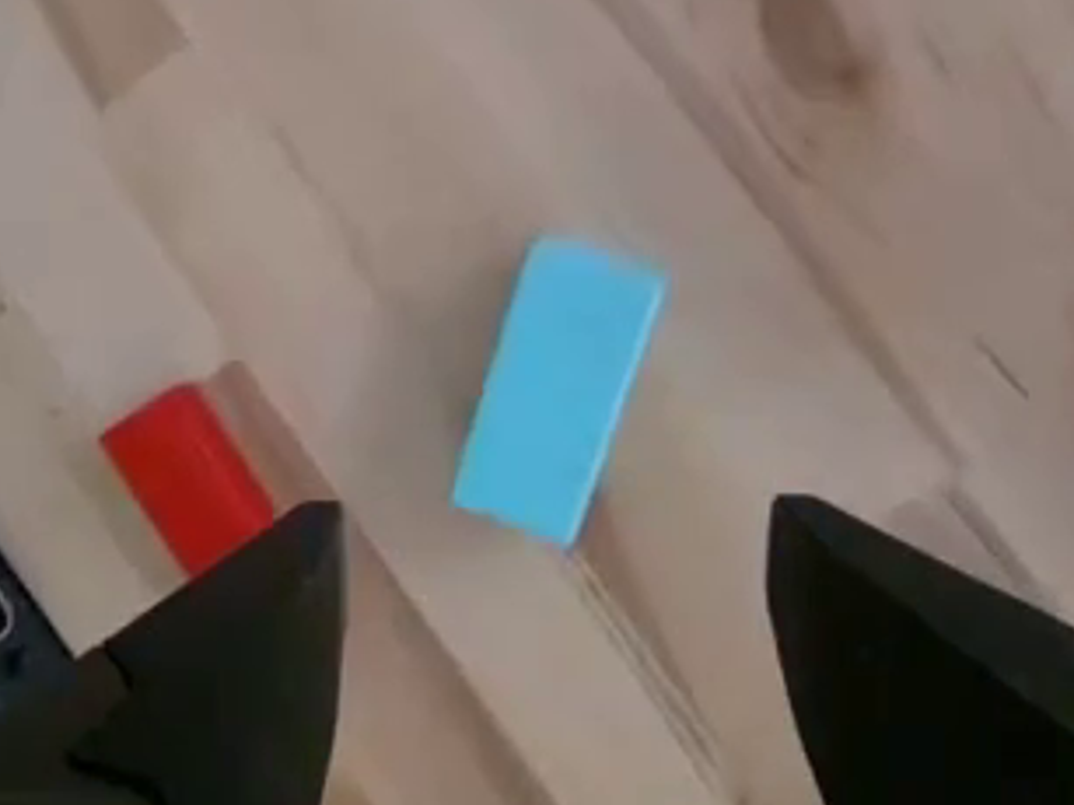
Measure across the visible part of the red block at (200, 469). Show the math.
True size: about 2.7 cm
Opposite edges: (145, 507), (235, 446)
Apparent size = sqrt((235 - 145)^2 + (507 - 446)^2) = 109 px
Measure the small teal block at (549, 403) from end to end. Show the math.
True size: about 6.4 cm
Opposite edges: (506, 524), (604, 251)
Apparent size = sqrt((604 - 506)^2 + (524 - 251)^2) = 290 px
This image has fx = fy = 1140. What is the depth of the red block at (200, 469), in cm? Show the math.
Depth = focal length * true size / apparent size = 1140 * 2.7 / 109 = 28.2 cm
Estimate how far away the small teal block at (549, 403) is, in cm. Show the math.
Depth = focal length * true size / apparent size = 1140 * 6.4 / 290 = 25.2 cm
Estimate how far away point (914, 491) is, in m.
0.262
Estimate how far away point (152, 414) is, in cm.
28.6
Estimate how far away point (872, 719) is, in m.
0.084
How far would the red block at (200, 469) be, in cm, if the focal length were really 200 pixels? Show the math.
Depth = focal length * true size / apparent size = 200 * 2.7 / 109 = 5.0 cm
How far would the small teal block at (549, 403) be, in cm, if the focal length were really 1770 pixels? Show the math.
Depth = focal length * true size / apparent size = 1770 * 6.4 / 290 = 39.1 cm
